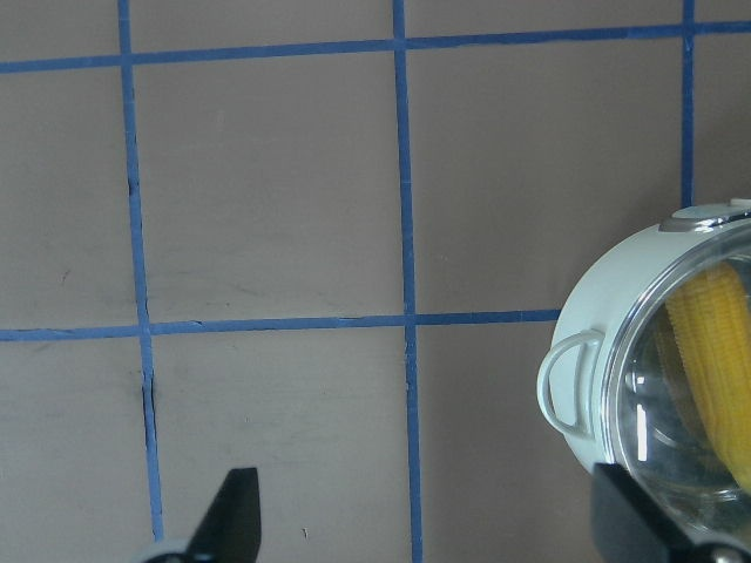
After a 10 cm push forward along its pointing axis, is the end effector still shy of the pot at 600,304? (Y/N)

Y.

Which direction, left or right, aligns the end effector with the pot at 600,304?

right

